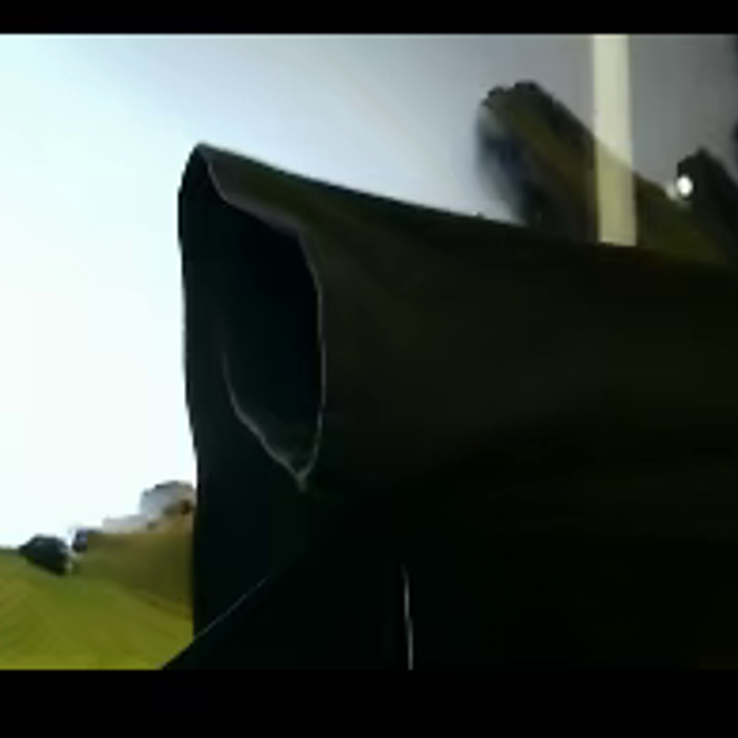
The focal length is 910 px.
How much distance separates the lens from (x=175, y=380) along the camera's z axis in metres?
0.270

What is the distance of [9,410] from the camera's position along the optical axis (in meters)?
0.243

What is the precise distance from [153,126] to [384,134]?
8.5 cm

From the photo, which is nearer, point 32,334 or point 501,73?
point 32,334

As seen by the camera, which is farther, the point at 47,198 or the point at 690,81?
the point at 690,81

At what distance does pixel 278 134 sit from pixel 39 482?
137 millimetres

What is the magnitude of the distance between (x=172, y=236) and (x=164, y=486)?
7.6cm

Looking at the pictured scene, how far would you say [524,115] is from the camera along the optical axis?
0.349 m

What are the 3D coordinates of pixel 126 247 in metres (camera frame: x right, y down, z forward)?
(-0.072, -0.036, 0.269)

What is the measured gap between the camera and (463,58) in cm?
34.8

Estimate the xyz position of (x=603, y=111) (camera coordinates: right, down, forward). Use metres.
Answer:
(0.098, -0.108, 0.380)

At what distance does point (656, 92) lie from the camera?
1.303 feet

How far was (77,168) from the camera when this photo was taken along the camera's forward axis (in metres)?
0.267

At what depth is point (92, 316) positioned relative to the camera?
0.855 ft

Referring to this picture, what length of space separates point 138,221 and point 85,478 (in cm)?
7.8

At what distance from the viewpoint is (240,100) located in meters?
0.299

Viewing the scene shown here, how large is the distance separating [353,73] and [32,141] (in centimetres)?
11.8

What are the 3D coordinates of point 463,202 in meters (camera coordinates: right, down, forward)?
(0.035, -0.062, 0.340)

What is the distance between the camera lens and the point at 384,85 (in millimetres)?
329

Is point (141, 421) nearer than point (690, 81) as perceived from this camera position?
Yes
